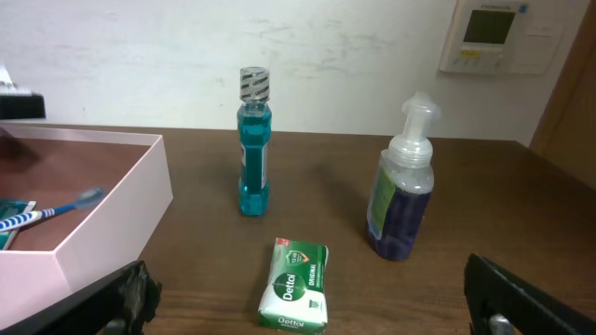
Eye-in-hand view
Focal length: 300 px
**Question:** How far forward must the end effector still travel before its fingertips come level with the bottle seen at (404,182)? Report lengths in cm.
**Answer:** 19.0 cm.

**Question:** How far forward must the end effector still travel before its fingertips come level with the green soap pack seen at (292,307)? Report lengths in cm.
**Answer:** 10.2 cm.

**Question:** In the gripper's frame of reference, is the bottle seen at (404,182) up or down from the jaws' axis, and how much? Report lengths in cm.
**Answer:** Down by 6.6 cm.

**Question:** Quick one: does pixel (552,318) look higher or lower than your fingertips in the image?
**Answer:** Lower.

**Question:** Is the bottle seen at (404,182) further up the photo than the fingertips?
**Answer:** Yes.

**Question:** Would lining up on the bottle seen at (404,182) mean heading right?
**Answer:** Yes.

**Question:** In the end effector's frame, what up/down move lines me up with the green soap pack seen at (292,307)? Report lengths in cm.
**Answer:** Down by 13.3 cm.

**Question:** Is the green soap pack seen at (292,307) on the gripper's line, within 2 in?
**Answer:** No.

